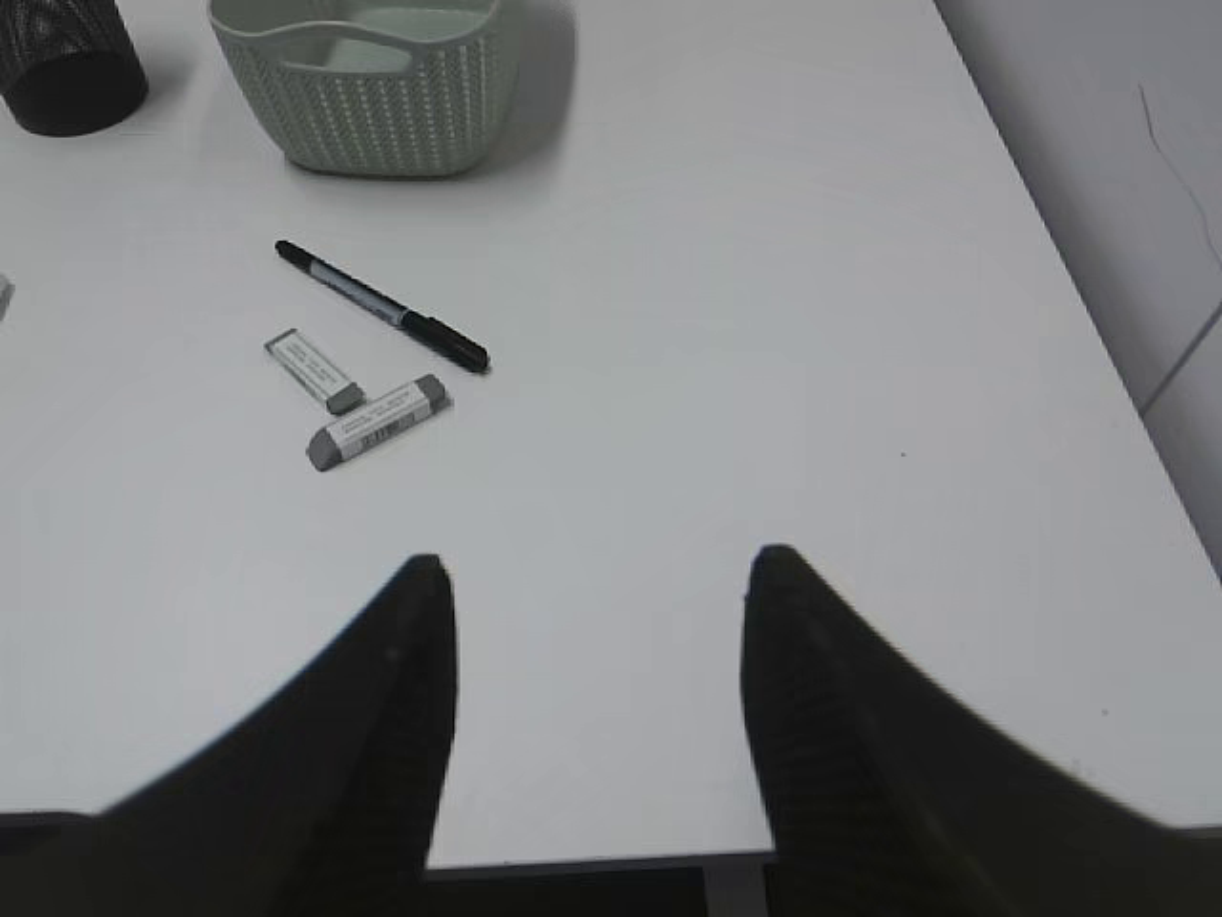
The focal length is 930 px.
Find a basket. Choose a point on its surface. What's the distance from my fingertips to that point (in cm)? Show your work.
Where the fingertips would meet: at (605, 620), depth ≈ 12.1 cm
Basket: at (363, 86), depth ≈ 46.8 cm
Forward = object depth - fingertip depth = 46.8 - 12.1 = 34.7 cm
Right of the fingertips ≈ -12.3 cm
Down from the fingertips ≈ -19.3 cm
Total distance = √(forward² + right² + down²) = √(34.7² + (-12.3)² + (-19.3)²) = 41.6 cm
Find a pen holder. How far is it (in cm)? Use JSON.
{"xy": [73, 81], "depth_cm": 53.0}
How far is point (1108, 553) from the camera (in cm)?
38.7
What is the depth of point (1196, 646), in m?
0.36
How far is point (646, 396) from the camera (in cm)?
43.4
